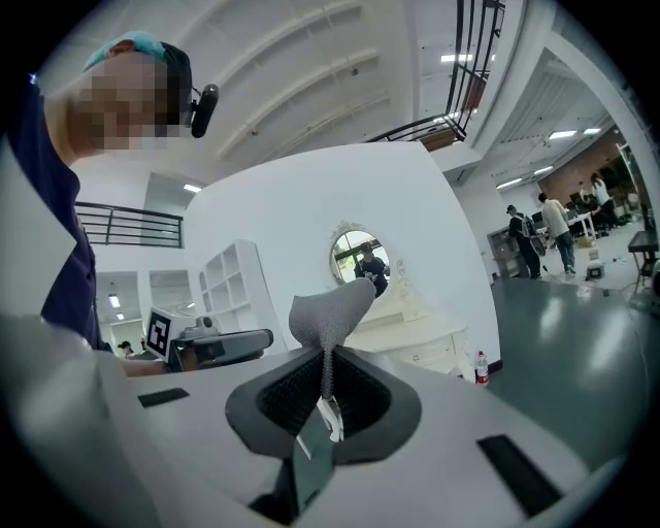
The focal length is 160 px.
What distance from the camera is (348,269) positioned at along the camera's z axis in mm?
1211

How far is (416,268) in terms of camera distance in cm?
100.2

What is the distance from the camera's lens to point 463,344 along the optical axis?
56.2 cm

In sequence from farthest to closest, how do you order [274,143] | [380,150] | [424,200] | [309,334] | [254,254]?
[274,143] → [254,254] → [380,150] → [424,200] → [309,334]

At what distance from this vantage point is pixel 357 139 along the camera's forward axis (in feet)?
11.504

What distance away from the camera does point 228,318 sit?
1.565 metres

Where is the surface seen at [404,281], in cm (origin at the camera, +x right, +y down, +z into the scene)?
(53.3, 10.1, 102.8)

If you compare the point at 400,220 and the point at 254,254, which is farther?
the point at 254,254

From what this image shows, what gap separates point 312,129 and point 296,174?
3742 mm

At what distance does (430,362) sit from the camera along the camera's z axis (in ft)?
1.984

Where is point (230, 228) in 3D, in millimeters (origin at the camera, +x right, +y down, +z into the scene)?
(-1219, -475, 1700)

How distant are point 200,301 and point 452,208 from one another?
3.194 meters

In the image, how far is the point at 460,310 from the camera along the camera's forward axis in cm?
87.8

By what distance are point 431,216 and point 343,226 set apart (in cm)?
65.4

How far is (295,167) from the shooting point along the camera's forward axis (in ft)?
4.491

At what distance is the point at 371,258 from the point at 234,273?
4.045 ft

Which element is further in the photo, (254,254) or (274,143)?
(274,143)
